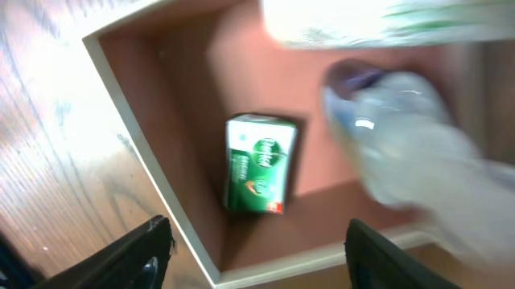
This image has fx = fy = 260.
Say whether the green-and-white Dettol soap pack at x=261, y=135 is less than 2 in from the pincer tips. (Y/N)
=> N
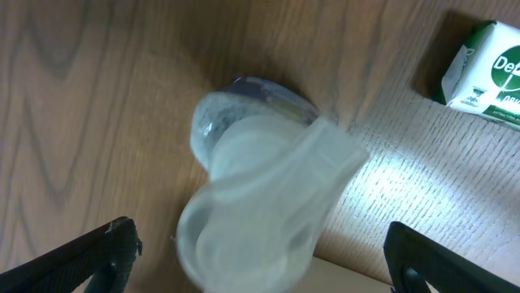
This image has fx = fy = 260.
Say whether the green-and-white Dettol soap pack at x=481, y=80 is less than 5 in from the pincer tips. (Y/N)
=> N
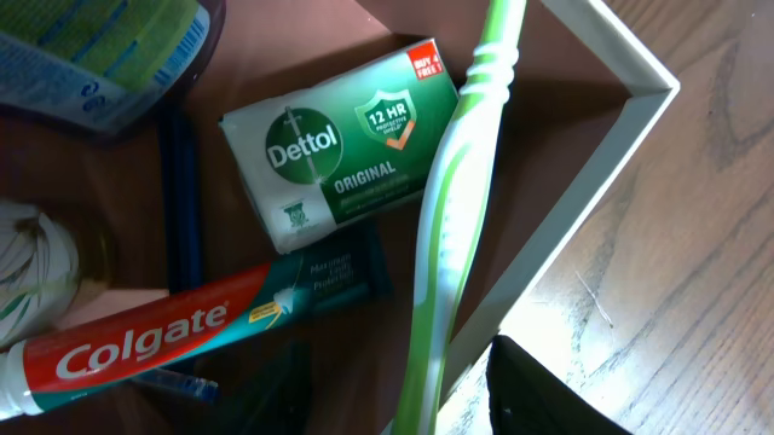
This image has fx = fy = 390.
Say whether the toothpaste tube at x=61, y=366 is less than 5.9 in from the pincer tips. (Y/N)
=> Y
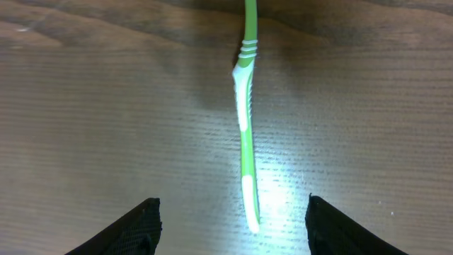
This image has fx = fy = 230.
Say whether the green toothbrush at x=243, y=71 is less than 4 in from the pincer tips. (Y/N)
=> Y
